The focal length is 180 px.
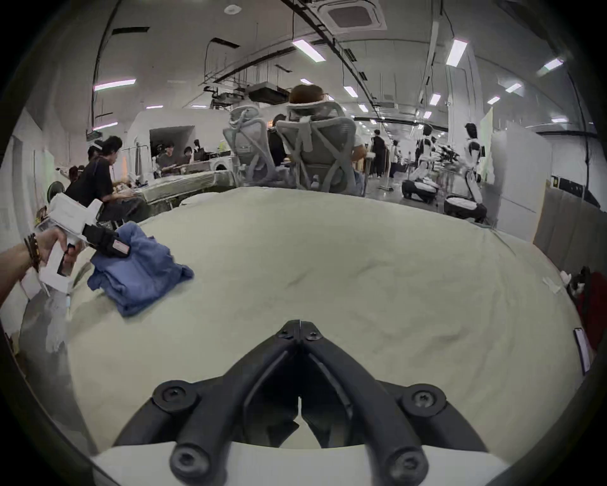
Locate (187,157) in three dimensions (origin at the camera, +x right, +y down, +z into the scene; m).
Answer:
(-2.505, -1.842, 3.064)

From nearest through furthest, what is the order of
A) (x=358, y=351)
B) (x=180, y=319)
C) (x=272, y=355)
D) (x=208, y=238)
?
(x=272, y=355) → (x=358, y=351) → (x=180, y=319) → (x=208, y=238)

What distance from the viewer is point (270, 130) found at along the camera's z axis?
1488 mm

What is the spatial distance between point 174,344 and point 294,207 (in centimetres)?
62.1

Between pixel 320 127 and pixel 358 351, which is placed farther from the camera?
pixel 320 127

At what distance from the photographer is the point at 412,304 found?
249 millimetres

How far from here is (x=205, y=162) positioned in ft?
8.163

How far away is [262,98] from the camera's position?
5.280 m

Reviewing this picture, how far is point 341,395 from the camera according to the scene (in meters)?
0.048

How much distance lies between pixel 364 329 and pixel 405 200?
3.418m

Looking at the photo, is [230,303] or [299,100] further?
[299,100]

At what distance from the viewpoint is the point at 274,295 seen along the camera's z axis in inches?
10.96

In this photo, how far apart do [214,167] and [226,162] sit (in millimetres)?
307

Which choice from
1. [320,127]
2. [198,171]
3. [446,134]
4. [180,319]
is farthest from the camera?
[446,134]

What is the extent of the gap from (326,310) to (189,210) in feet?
2.601

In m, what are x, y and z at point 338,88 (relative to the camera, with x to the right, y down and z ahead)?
(1.341, -6.004, 5.225)

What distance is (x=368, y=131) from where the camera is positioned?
5.814 metres

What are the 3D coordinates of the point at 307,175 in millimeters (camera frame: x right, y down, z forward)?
(29, -463, 1185)

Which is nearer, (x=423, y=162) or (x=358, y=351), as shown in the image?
(x=358, y=351)

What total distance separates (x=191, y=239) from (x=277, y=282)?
33.1cm

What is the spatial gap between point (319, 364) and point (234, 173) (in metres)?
2.378

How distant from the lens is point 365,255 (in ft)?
1.264

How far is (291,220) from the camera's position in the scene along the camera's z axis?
57.5 centimetres
